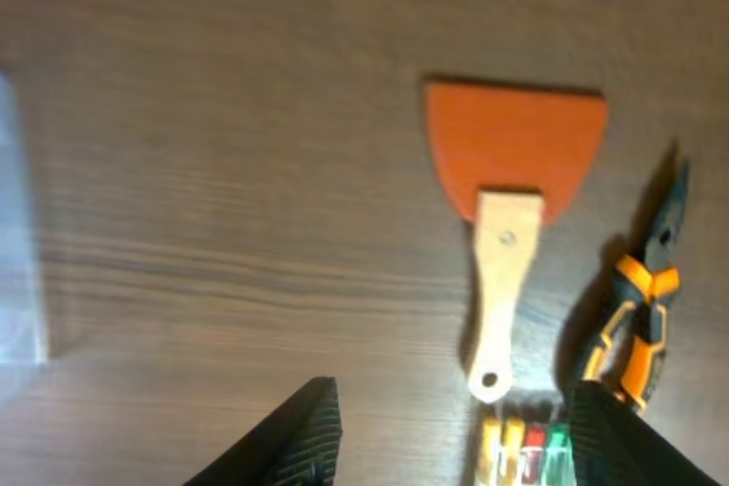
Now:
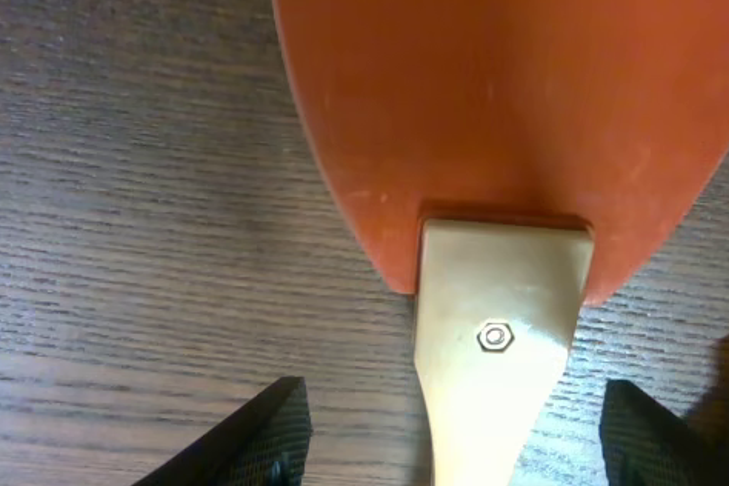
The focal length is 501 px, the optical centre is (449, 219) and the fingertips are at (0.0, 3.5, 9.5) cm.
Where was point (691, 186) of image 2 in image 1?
[577, 178]
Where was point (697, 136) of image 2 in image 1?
[576, 160]
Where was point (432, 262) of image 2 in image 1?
[482, 207]
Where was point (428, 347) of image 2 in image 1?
[480, 242]
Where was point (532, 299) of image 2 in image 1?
[522, 222]
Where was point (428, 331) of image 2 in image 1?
[481, 235]
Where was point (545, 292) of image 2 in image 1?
[527, 219]
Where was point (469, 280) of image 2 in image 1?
[497, 214]
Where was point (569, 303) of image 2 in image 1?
[536, 223]
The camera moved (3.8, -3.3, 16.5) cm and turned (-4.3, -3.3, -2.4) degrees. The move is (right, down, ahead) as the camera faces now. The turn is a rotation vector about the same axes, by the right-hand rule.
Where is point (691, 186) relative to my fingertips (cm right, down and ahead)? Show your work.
Match in image 1: (577, 178)
Lens distortion: small
Without the rotation = (577, 178) rotated by (4.3, 3.3, 2.4) degrees = (612, 145)
Parallax in x = 612 - 691 = -79 px
Pixels from centre = 612 - 449 = 163 px
Depth = (focal length · move right - pixels from centre · move ahead) / parallax = (501 · 3.8 - 163 · 16.5) / (-79) = (1903.8 - 2689.5) / (-79) = -785.7 / (-79) = 9.9 cm
Right of the camera = (x - centre x) · depth / focal length = (691 - 449) · 9.9 / 501 = 4.8 cm
Down from the camera = (y - centre y) · depth / focal length = (186 - 219) · 9.9 / 501 = -0.7 cm
From the fingertips = (right, down, depth) - fingertips = (4.8, -0.7, 9.9) - (0.0, 3.5, 9.5) = (4.8, -4.2, 0.4) cm
Between the fingers? no
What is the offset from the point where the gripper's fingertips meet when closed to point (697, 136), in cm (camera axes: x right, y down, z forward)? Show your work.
Match in image 1: (576, 160)
Lens distortion: small
Without the rotation = (576, 160) rotated by (4.3, 3.3, 2.4) degrees = (612, 126)
Parallax in x = 612 - 697 = -85 px
Pixels from centre = 612 - 449 = 163 px
Depth = (focal length · move right - pixels from centre · move ahead) / parallax = (501 · 3.8 - 163 · 16.5) / (-85) = (1903.8 - 2689.5) / (-85) = -785.7 / (-85) = 9.2 cm
Right of the camera = (x - centre x) · depth / focal length = (697 - 449) · 9.2 / 501 = 4.6 cm
Down from the camera = (y - centre y) · depth / focal length = (136 - 219) · 9.2 / 501 = -1.5 cm
From the fingertips = (right, down, depth) - fingertips = (4.6, -1.5, 9.2) - (0.0, 3.5, 9.5) = (4.6, -5.0, -0.3) cm
Between the fingers? no
